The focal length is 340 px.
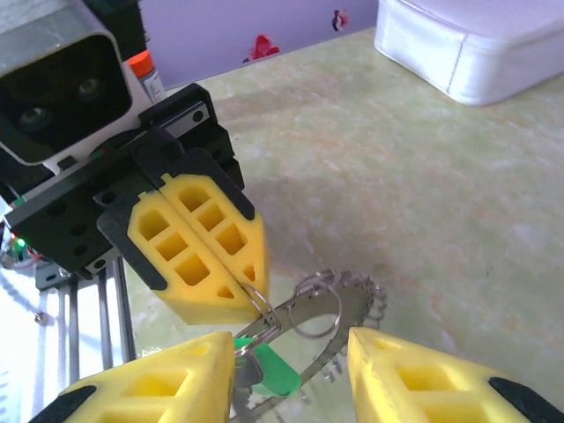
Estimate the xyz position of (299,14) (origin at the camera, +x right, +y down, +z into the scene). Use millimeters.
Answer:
(29, -392, 676)

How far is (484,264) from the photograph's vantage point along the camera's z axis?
0.331m

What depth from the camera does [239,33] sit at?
2.156ft

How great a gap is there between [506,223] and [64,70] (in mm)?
398

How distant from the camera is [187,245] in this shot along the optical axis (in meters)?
0.134

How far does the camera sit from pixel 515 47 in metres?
0.418

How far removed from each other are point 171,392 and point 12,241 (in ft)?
1.466

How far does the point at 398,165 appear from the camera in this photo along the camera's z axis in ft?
1.390

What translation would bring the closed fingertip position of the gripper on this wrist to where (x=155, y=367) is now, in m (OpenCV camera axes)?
(-0.029, -0.004, -0.022)

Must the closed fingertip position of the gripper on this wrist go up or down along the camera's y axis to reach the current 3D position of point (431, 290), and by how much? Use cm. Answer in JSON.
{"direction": "down", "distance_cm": 3.7}

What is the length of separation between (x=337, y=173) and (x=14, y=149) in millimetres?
358

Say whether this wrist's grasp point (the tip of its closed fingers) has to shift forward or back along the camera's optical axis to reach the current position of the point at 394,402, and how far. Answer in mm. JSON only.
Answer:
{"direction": "back", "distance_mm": 35}

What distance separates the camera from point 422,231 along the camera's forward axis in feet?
1.187

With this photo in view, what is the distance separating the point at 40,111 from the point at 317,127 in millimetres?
415

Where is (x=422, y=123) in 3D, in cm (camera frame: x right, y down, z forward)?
(18.9, -12.1, 46.7)

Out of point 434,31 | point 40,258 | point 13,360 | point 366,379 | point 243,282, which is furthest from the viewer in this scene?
point 434,31

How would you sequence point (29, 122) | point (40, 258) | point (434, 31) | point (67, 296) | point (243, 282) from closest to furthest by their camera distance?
point (29, 122) < point (243, 282) < point (67, 296) < point (40, 258) < point (434, 31)

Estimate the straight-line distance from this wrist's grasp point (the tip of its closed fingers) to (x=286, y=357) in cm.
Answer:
22.1

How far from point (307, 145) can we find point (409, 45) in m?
0.240

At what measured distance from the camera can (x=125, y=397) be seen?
6.1 centimetres

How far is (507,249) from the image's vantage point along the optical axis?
0.338 metres

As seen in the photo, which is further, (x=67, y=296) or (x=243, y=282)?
(x=67, y=296)

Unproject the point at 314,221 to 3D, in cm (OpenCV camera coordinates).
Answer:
(3.3, 1.1, 38.3)

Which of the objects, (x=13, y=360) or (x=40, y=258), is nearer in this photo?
(x=13, y=360)

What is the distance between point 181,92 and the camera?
0.543 feet

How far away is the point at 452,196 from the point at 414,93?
203 mm

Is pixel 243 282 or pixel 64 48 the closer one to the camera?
pixel 64 48
